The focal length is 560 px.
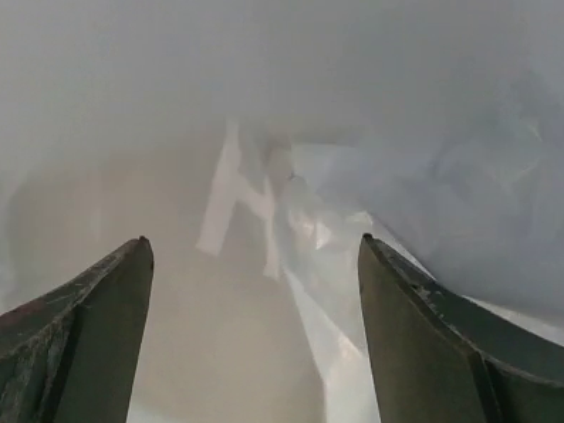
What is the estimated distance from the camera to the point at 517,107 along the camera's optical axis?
6.93 inches

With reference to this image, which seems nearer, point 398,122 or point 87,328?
point 87,328

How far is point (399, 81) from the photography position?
201 mm

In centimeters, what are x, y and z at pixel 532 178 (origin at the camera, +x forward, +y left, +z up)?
(17.7, -7.9, 1.1)

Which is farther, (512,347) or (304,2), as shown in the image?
(304,2)

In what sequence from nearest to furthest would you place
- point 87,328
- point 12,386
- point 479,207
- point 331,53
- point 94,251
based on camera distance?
point 12,386, point 87,328, point 479,207, point 331,53, point 94,251

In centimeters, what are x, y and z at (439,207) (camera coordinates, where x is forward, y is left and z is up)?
(19.9, -5.6, 0.1)

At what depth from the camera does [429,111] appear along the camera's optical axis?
19.6cm

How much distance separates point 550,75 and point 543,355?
0.387ft

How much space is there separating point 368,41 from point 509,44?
52mm

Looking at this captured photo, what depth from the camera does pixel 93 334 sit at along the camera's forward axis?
0.098 meters

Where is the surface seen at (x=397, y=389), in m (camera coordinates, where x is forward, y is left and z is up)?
(0.113, -0.023, -0.035)

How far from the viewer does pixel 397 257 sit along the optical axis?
5.07 inches

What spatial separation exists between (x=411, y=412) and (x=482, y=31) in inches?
5.07

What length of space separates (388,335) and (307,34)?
0.476 ft

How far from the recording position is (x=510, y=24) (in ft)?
0.568

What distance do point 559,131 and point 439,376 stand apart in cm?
11.4

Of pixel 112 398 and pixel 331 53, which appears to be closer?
pixel 112 398

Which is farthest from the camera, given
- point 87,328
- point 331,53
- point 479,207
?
point 331,53

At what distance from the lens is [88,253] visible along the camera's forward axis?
305mm

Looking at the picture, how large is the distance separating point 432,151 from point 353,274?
5.6 centimetres

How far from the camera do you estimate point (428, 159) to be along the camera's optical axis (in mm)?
199

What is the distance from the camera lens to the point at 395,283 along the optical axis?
0.373 ft
